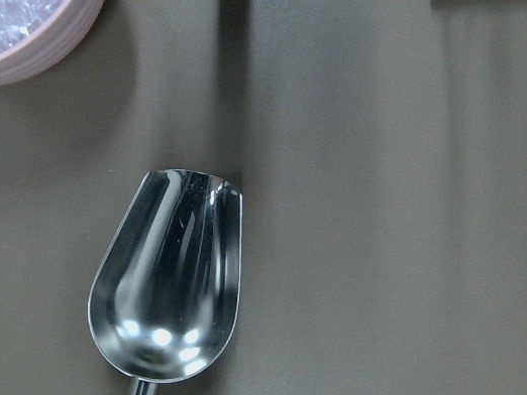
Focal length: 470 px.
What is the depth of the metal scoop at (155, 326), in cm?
30.4
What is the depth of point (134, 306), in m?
0.302
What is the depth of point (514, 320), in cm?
31.9
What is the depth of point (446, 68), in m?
0.326
